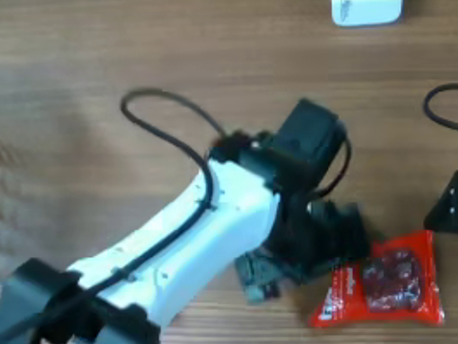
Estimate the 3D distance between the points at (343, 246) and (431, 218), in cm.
11.5
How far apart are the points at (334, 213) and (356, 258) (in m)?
0.050
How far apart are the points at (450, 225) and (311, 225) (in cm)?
14.3
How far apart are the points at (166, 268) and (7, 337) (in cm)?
10.2
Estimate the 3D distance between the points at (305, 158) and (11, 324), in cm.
30.6
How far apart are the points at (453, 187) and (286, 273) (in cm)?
19.1
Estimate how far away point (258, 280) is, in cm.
78.5
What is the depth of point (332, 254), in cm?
77.4
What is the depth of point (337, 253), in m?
0.773
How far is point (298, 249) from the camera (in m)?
0.743
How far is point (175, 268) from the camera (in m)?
0.504
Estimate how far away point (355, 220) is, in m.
0.812
